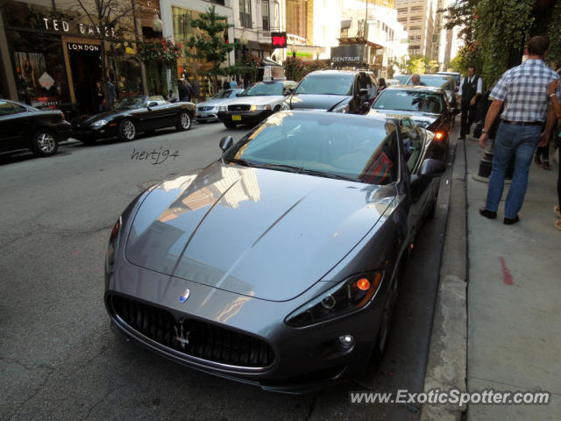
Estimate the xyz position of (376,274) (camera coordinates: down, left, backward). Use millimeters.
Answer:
(363, -541, -2299)

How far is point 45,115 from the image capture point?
10414 mm

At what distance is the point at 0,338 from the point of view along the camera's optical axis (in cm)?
284

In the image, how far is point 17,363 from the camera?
2582mm

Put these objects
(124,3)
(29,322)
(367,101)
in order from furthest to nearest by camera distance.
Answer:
(124,3) > (367,101) > (29,322)

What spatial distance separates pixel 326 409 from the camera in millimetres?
2318

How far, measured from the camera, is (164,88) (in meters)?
23.2

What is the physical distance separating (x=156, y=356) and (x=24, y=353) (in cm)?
88

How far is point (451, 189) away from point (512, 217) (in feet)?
7.00

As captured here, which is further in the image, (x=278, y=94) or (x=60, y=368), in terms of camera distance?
(x=278, y=94)

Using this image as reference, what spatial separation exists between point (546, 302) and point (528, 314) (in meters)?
0.30

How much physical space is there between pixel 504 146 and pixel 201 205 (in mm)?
3855

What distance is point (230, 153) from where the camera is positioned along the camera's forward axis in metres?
3.84

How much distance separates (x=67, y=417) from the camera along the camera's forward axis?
2.18m

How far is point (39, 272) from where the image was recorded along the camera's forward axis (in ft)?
12.5

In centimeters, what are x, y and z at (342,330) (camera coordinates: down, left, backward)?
(62, -32, -211)

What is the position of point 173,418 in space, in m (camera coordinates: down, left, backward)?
(1.12, 0.58, -2.20)

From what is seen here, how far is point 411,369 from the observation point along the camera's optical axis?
2725 mm

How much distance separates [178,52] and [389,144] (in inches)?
833

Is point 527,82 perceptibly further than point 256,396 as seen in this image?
Yes

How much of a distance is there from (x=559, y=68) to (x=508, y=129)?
9.16ft

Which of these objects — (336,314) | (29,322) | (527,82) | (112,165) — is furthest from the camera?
(112,165)

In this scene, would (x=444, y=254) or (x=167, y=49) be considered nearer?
(x=444, y=254)
